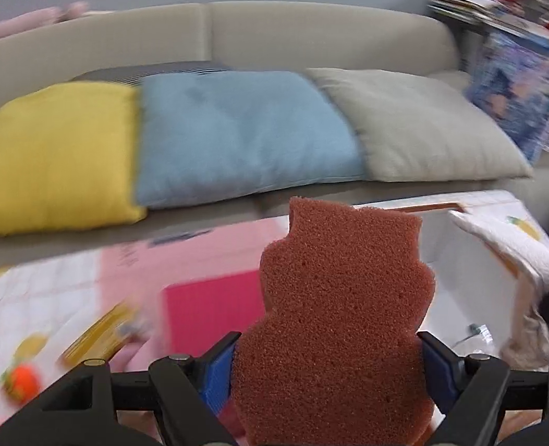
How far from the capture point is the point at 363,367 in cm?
12.1

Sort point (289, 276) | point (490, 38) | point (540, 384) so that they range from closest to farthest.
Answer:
point (540, 384), point (289, 276), point (490, 38)

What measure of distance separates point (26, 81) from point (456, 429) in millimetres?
1351

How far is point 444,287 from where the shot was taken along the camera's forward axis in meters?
0.521

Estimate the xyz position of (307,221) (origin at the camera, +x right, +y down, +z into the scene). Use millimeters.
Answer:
(14, -1, 161)

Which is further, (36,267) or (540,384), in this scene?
(36,267)

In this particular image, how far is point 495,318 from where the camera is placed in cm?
43.9

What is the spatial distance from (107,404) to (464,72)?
1.723 metres

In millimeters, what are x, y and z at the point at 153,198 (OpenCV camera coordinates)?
(-192, -40, 596)

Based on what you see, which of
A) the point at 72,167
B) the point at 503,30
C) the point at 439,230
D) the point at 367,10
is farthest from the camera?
the point at 367,10

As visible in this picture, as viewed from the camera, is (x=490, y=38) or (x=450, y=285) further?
(x=490, y=38)

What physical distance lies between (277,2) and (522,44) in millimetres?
805

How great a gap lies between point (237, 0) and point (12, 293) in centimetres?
120.8

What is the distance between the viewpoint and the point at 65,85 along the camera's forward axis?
77.8 cm

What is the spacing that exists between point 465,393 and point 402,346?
50 mm

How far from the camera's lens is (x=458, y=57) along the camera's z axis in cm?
137.0

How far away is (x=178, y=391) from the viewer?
0.272 ft

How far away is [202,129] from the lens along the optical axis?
2.154ft

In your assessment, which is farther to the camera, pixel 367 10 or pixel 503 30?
pixel 367 10

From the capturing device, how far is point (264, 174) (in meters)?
0.638

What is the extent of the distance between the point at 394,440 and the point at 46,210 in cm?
61.1

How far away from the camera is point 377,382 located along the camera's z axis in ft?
0.385

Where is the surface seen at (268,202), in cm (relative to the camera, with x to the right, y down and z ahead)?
(-1.1, -3.8, 71.2)
